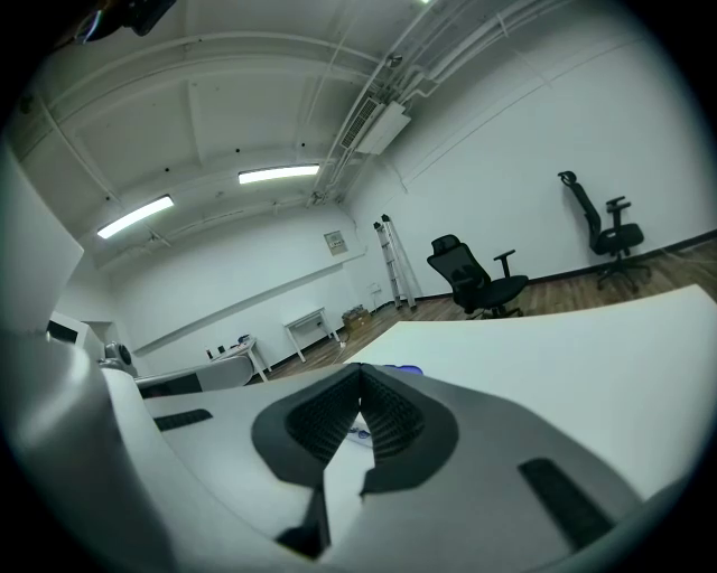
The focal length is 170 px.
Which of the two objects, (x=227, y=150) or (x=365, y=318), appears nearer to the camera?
(x=227, y=150)

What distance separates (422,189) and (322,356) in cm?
310.8

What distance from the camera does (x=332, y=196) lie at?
372.1 cm

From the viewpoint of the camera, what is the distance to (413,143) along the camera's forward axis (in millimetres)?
2080

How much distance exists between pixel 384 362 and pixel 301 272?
3.178 meters

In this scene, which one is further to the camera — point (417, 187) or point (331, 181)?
point (331, 181)

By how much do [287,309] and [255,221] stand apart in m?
1.904

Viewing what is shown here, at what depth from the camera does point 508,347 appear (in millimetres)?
252

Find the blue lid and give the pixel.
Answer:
(402,368)

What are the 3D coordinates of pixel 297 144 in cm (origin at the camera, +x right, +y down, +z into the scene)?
(-99.3, -219.8, 212.2)

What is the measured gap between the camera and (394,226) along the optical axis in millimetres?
3072

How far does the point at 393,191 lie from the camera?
9.083ft

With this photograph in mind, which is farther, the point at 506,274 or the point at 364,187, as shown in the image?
the point at 364,187

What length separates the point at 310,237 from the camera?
137.75 inches

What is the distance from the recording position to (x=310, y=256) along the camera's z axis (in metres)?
3.448

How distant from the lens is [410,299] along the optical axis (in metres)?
2.980

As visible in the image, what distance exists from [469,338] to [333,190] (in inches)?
156.89

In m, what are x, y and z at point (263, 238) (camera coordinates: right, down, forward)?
(-1.917, -0.901, 3.026)
